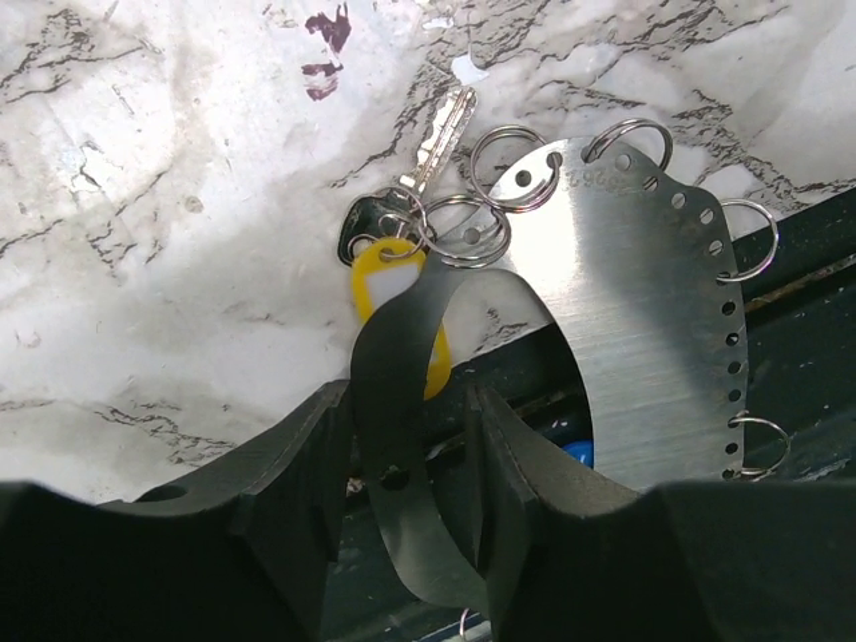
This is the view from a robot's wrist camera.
### In which horizontal direction in the image should the gripper be moved to increase its clearance from the shiny metal key at (x=364, y=224)?
right

### Along the gripper's pointing axis, does a displacement of 50 millimeters bring the fingertips beyond the plane level with the shiny metal key at (x=364, y=224)? Return a boolean.
true

